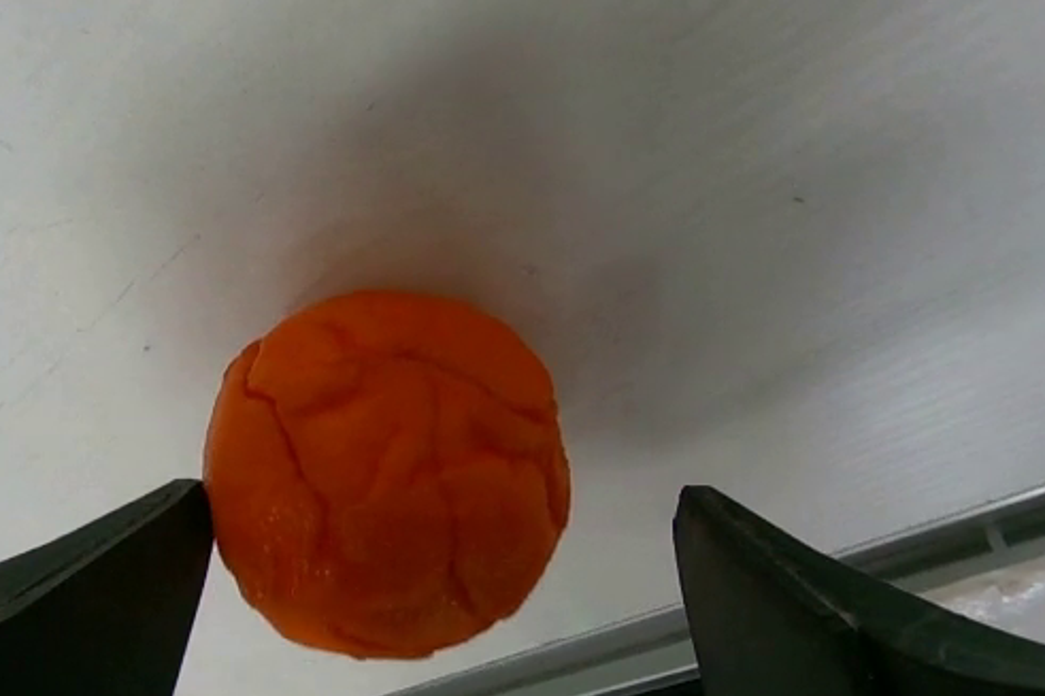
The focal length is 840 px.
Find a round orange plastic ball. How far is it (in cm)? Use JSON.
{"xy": [390, 469], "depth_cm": 13.2}
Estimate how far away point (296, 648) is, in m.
0.294
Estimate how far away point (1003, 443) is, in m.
0.190
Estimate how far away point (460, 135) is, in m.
0.136
